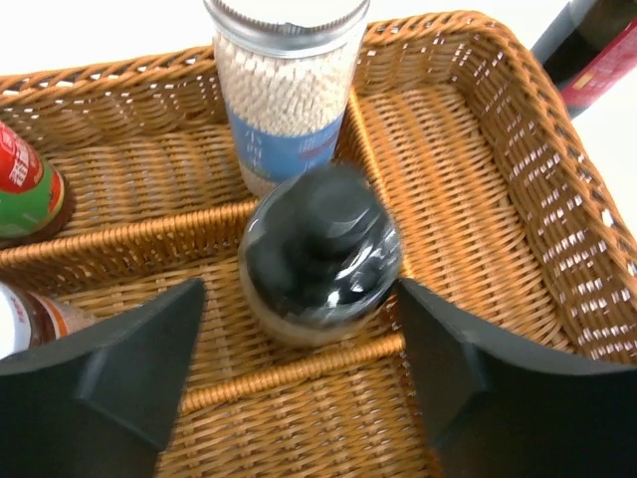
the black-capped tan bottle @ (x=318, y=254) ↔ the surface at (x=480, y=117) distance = 9 inches.
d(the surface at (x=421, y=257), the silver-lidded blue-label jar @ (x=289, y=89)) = 6 inches.
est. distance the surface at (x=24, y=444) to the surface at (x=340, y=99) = 6 inches.
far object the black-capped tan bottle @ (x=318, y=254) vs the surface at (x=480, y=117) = The surface at (x=480, y=117).
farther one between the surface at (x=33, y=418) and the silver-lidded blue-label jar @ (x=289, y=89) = The silver-lidded blue-label jar @ (x=289, y=89).
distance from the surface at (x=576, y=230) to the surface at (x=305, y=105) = 7 inches.
